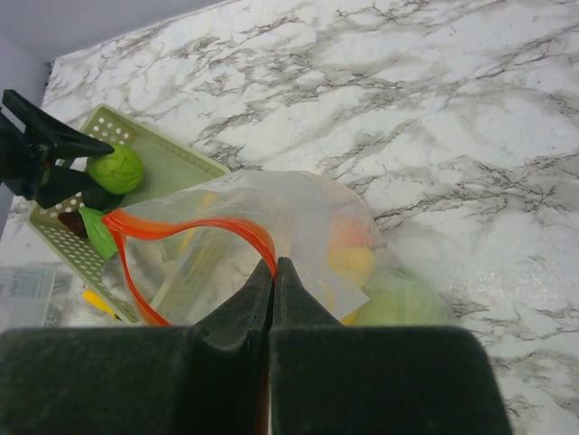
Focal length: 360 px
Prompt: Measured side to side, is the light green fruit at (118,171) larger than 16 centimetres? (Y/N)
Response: N.

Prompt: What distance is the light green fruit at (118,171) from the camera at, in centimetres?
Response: 46.9 centimetres.

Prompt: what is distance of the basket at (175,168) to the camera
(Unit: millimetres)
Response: 541 millimetres.

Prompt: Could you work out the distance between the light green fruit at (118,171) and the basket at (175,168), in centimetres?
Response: 9.1 centimetres.

